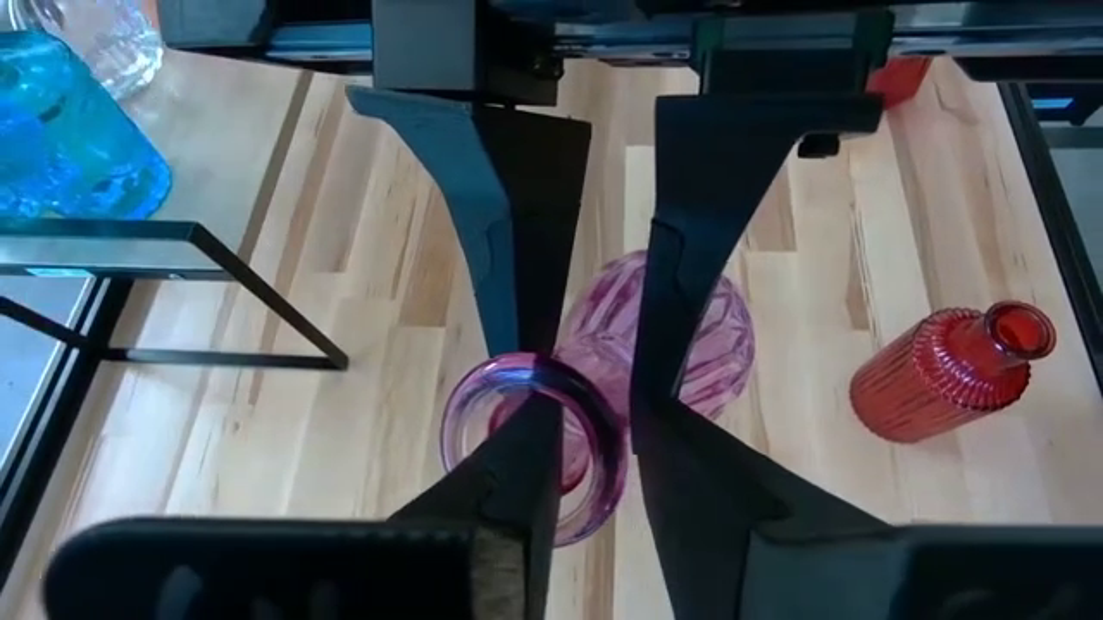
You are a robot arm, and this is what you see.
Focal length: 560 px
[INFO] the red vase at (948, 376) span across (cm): 5.8
